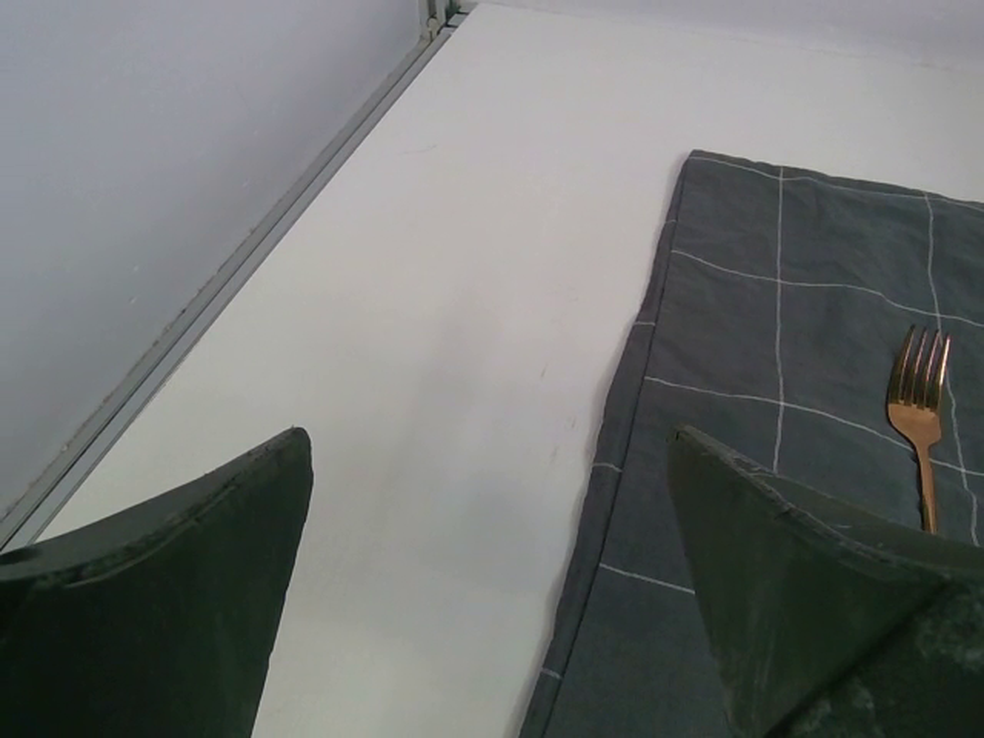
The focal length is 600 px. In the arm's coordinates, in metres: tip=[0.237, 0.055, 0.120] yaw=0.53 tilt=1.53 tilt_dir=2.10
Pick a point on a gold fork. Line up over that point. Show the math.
Gold fork: pixel (920, 369)
Spot straight below the gripper: (495, 588)
Gap right in the image ≈ 0.213 m
Gap up in the image ≈ 0.104 m
Image right, in the arm's axes = (cos(yaw), sin(yaw)) = (cos(0.53), sin(0.53)) = (0.863, 0.506)
Image up, in the arm's axes = (-sin(yaw), cos(yaw)) = (-0.506, 0.863)
Move = gap right × image right + gap up × image up = 0.213 × (0.863, 0.506) + 0.104 × (-0.506, 0.863) = (0.131, 0.198) m
Target = tip + move = (0.237, 0.055) + (0.131, 0.198) = (0.368, 0.253) m
Distance to move = √(0.131² + 0.198²) = 0.237 m
Lined up already (within 0.02 m)? 0.237 ≥ 0.02, so no
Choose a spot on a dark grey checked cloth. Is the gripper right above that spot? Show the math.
Dark grey checked cloth: pixel (794, 275)
Spot straight below the gripper: (495, 588)
Gap right in the image ≈ 0.170 m
Gap up in the image ≈ 0.171 m
Image right, in the arm's axes = (cos(yaw), sin(yaw)) = (cos(0.53), sin(0.53)) = (0.863, 0.506)
Image up, in the arm's axes = (-sin(yaw), cos(yaw)) = (-0.506, 0.863)
Move = gap right × image right + gap up × image up = 0.170 × (0.863, 0.506) + 0.171 × (-0.506, 0.863) = (0.060, 0.234) m
Target = tip + move = (0.237, 0.055) + (0.060, 0.234) = (0.297, 0.289) m
Distance to move = √(0.060² + 0.234²) = 0.242 m
Lined up (within 0.02 m)? 0.242 ≥ 0.02, so no
